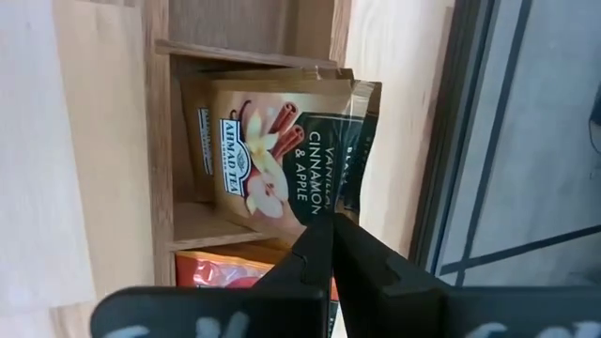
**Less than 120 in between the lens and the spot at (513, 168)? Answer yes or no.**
yes

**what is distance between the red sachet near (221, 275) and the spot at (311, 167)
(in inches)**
~2.6 in

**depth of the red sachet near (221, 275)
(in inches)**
~5.4 in

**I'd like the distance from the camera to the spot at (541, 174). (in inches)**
~76.1 in

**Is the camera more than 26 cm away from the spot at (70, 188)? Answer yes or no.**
no

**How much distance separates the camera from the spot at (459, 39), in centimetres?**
~21.1 cm

